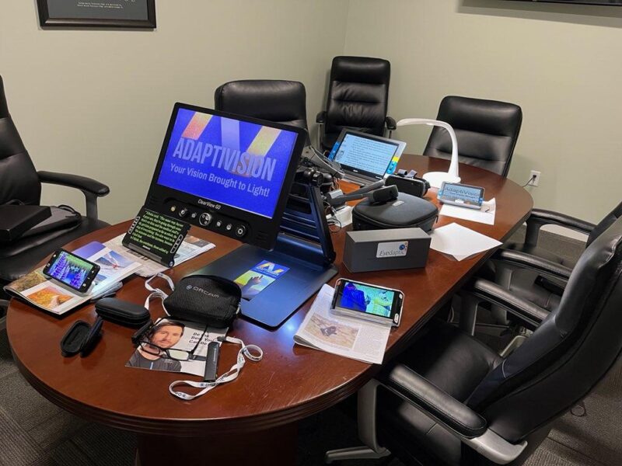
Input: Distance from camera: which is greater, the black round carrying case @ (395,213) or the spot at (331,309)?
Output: The black round carrying case @ (395,213), by depth.
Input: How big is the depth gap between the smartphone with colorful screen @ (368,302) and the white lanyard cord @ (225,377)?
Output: The smartphone with colorful screen @ (368,302) sits 0.19 meters further back.
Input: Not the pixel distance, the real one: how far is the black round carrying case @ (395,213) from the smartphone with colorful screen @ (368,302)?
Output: It's about 0.37 meters.
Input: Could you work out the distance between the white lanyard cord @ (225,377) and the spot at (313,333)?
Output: About 0.20 meters, straight-line.
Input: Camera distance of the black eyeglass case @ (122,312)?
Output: Depth: 1.26 meters.
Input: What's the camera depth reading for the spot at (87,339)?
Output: Depth: 1.21 meters.
